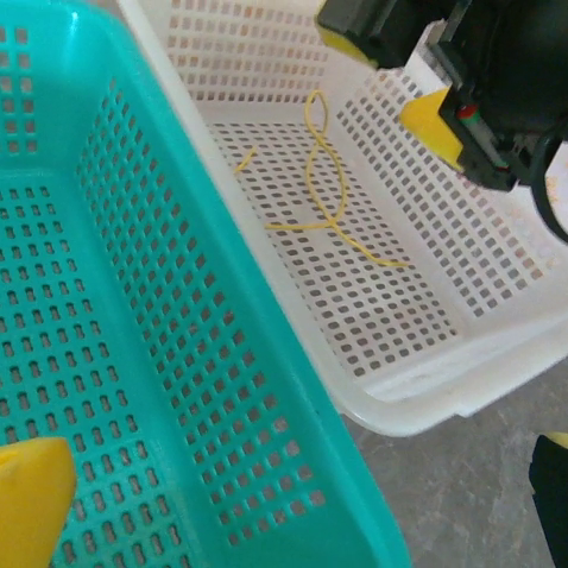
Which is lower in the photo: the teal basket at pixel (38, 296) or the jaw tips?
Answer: The jaw tips are lower in the photo.
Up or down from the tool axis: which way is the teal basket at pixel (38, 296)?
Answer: Go down.
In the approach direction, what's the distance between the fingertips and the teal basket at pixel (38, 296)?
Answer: Close to 16.5 cm.
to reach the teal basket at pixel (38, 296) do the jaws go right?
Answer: no
